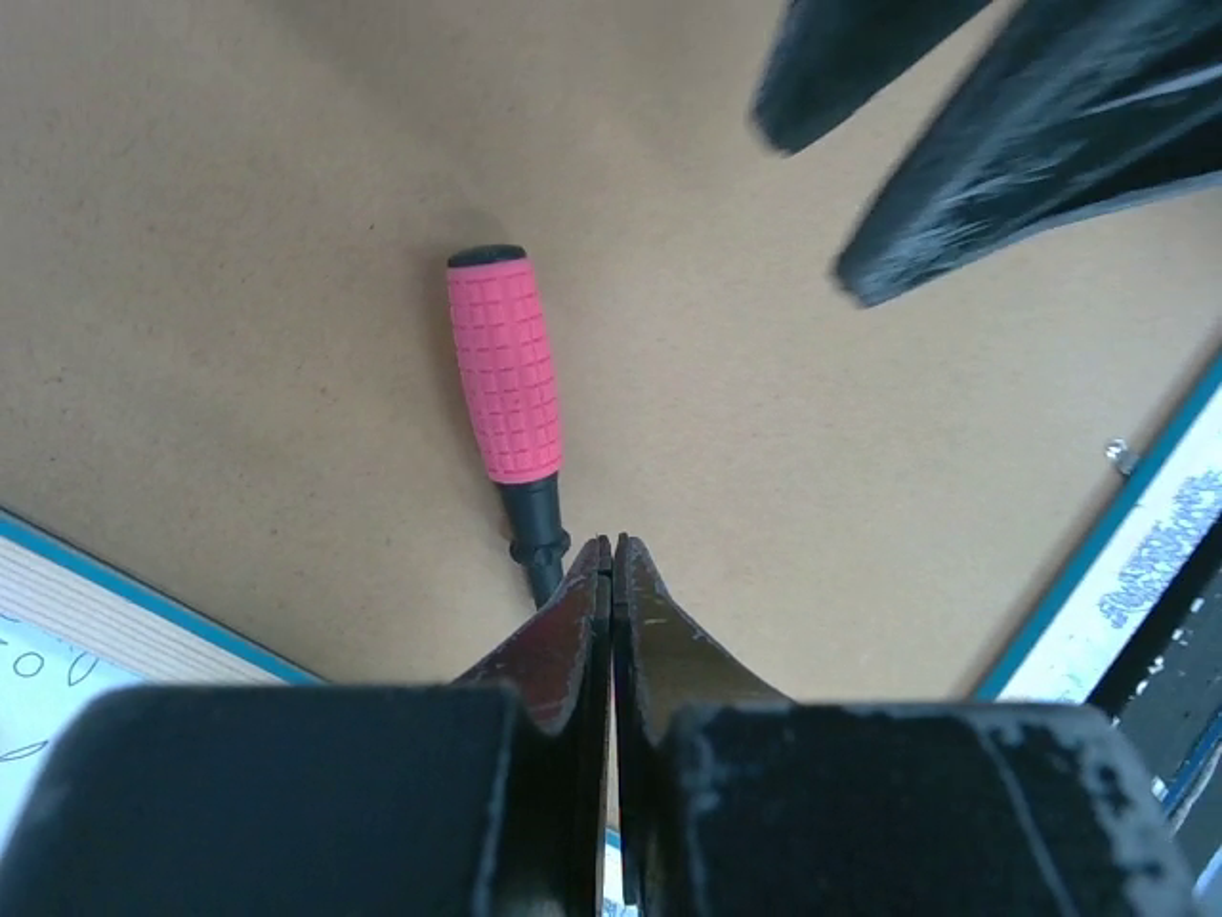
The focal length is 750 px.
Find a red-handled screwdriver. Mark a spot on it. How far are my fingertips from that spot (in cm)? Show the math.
Where the fingertips would meet: at (612, 559), depth ≈ 14.9 cm
Red-handled screwdriver: at (493, 295), depth ≈ 16.8 cm
Ahead = object depth - fingertip depth = 16.8 - 14.9 = 1.9 cm
Right of the fingertips ≈ -2.7 cm
Down from the fingertips ≈ -5.7 cm
Straight-line distance = sqrt(ahead^2 + right^2 + down^2) = sqrt(1.9^2 + (-2.7)^2 + (-5.7)^2) = 6.6 cm
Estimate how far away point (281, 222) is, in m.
0.170
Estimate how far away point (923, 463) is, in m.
0.246
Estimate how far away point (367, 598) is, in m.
0.195
